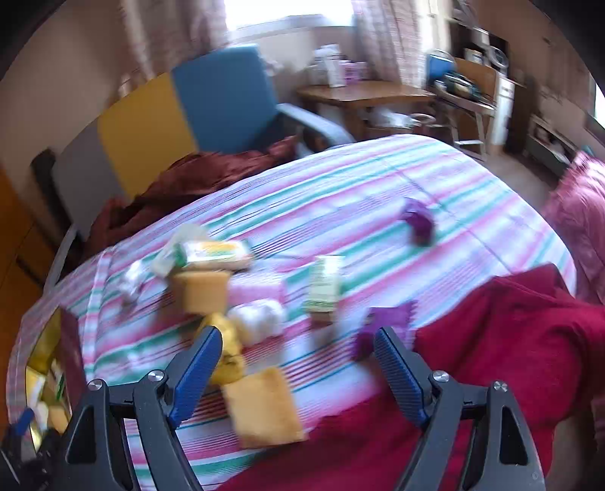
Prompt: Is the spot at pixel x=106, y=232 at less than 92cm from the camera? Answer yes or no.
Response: yes

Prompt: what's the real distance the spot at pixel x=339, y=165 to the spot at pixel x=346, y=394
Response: approx. 41.2cm

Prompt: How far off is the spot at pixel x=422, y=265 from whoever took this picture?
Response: approx. 27.0cm

